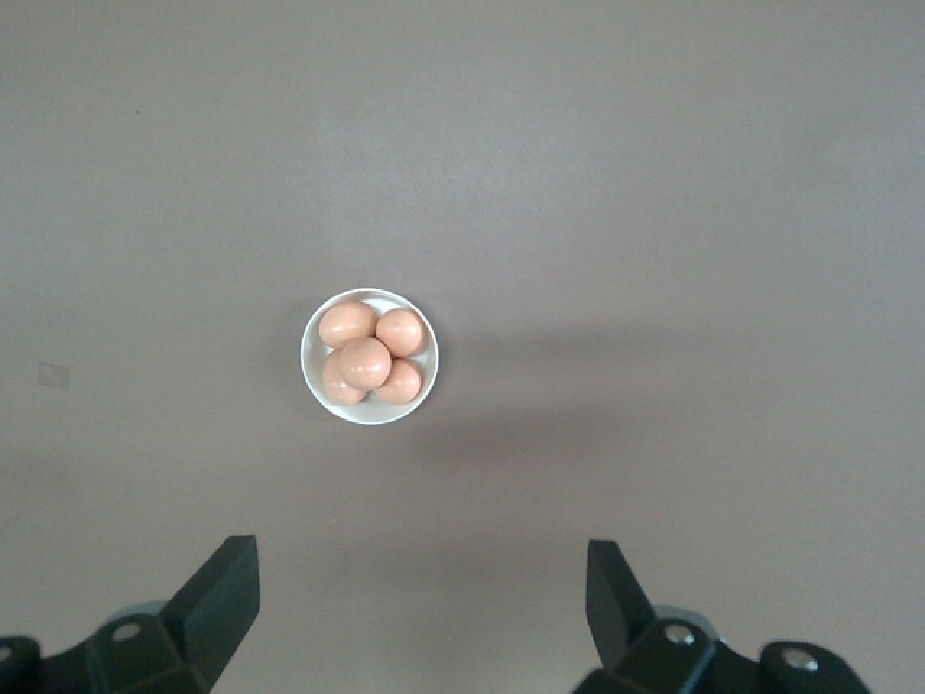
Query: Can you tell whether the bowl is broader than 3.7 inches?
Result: Yes
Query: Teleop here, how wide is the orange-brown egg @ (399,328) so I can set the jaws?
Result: 1.4 inches
